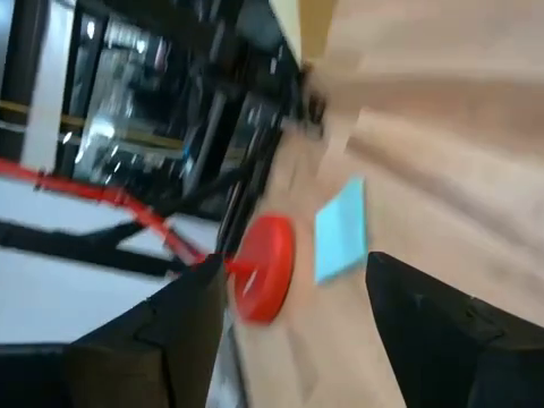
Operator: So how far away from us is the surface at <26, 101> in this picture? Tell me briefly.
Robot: The camera sees the surface at <26, 101> at a depth of 2.85 m.
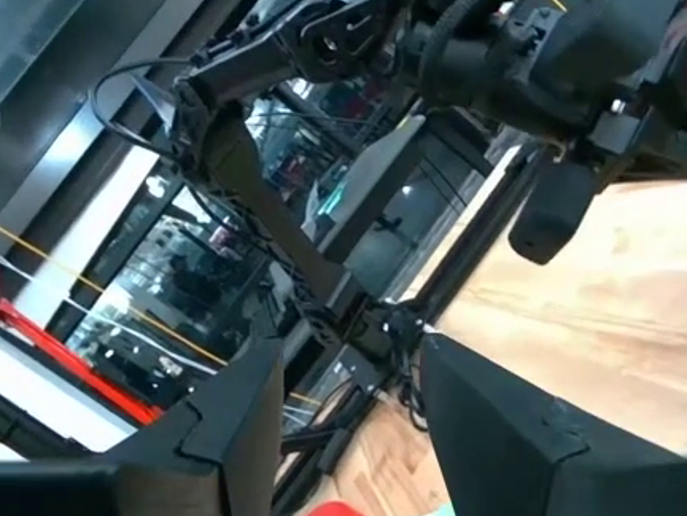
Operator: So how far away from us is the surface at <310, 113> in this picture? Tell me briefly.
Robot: The camera sees the surface at <310, 113> at a depth of 1.51 m.
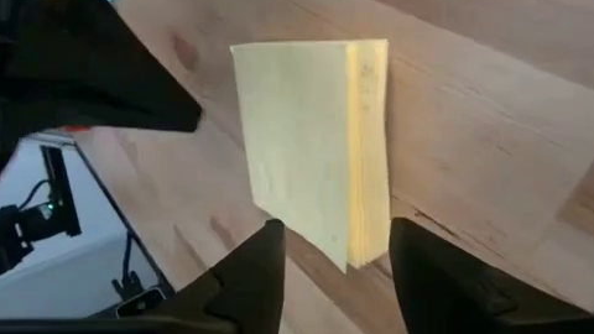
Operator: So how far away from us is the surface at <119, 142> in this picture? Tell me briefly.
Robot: The camera sees the surface at <119, 142> at a depth of 0.39 m.
